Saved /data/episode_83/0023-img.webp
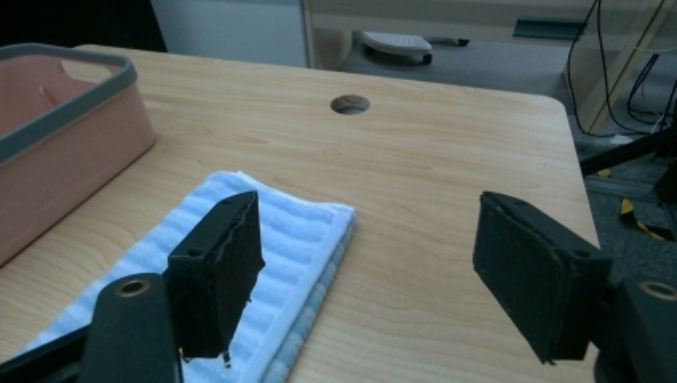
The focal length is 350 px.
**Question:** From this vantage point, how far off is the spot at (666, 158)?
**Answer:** 121.5 centimeters.

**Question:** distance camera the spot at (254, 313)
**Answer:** 21.9 centimeters.

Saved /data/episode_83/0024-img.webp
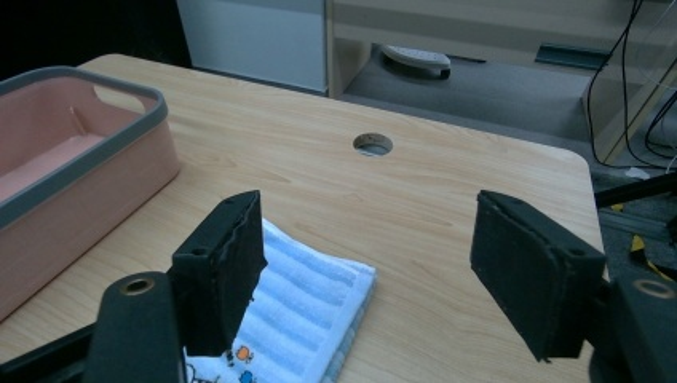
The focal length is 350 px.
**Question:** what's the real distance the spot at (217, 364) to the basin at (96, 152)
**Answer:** 19.7 centimeters.

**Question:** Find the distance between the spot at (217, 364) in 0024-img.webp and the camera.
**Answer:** 22.9 centimeters.

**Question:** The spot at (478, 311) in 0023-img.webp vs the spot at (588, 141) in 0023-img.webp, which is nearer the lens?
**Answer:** The spot at (478, 311) in 0023-img.webp.

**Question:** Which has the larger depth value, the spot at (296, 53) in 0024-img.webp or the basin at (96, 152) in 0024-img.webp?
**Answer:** The spot at (296, 53) in 0024-img.webp.

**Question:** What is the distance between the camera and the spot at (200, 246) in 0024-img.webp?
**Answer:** 6.9 centimeters.

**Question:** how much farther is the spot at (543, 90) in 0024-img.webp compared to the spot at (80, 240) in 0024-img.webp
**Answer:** 143.1 centimeters.

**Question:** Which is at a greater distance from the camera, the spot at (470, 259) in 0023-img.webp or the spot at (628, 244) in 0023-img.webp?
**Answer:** The spot at (628, 244) in 0023-img.webp.

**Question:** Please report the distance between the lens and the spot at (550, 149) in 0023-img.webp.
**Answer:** 35.2 centimeters.

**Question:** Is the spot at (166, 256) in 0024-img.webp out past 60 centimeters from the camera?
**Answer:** No.

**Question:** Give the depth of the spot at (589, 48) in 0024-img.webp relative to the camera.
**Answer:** 111.9 centimeters.

